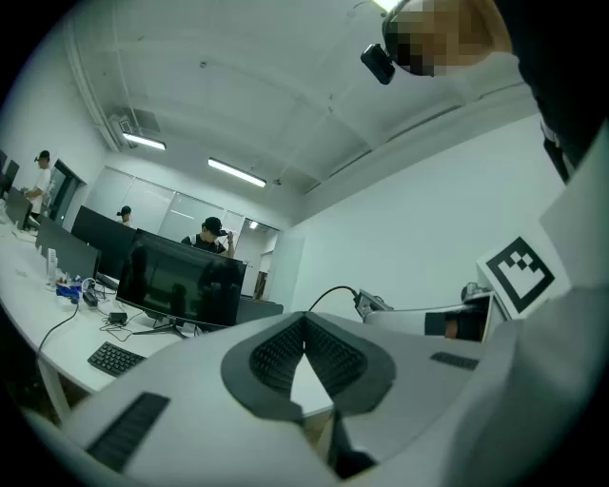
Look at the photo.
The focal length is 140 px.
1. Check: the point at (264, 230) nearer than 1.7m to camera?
nope
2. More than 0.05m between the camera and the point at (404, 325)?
yep
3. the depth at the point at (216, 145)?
2.50m
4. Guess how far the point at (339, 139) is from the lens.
2.11m
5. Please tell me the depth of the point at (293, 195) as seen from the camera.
3.70m
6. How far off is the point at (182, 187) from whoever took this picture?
2.39m
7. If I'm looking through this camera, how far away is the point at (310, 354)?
0.09m
